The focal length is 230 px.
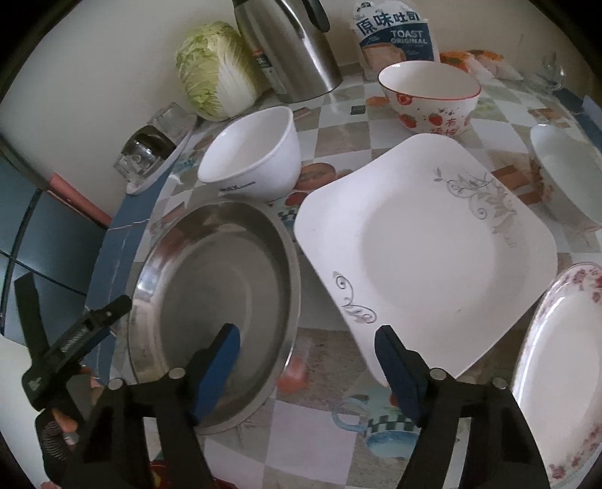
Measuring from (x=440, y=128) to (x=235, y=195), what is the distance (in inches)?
8.65

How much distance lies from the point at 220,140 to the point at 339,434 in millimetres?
319

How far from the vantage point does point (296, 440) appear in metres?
0.137

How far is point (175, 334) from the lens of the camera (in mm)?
223

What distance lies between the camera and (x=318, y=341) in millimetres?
167

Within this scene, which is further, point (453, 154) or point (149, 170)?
point (149, 170)

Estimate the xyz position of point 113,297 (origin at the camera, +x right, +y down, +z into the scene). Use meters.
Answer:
(-0.360, 0.062, 0.320)

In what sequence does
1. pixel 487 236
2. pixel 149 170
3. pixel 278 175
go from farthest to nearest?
pixel 149 170 → pixel 278 175 → pixel 487 236

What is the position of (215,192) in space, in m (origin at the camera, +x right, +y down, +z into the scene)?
(-0.124, -0.101, 0.293)

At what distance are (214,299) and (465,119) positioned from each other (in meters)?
0.316

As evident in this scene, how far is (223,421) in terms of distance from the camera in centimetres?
13.3

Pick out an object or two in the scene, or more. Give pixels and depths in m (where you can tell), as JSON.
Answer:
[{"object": "floral round plate", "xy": [564, 376]}, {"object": "plain white bowl", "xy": [567, 166]}, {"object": "large steel basin", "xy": [217, 300], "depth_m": 0.218}, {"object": "toast bag", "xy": [394, 34]}, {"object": "white square plate", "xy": [425, 248], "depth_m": 0.157}, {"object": "strawberry bowl", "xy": [433, 93], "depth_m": 0.192}]

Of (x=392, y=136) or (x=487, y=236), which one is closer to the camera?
(x=487, y=236)

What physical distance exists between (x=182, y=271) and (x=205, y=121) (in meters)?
0.414

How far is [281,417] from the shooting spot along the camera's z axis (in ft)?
0.490

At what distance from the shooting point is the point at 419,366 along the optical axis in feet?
0.245

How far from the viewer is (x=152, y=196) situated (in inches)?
15.30

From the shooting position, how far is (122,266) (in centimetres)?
34.1
